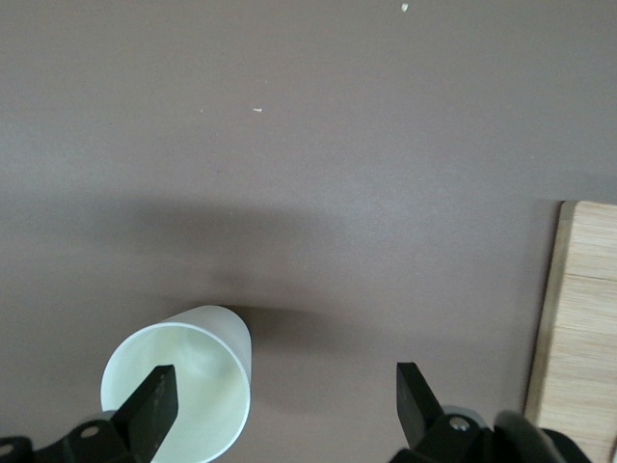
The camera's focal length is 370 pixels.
Within the frame, could more equal-width items be lined up side by side to the left of the wooden cutting board seen at column 573, row 385 than to its right? -> yes
Which side of the gripper, right or left, faces toward the white cup seen at column 213, row 402 in the camera image? -> left
Sharing only one half of the picture, right or left, which half would mostly leave out the white cup seen at column 213, row 402? -> right
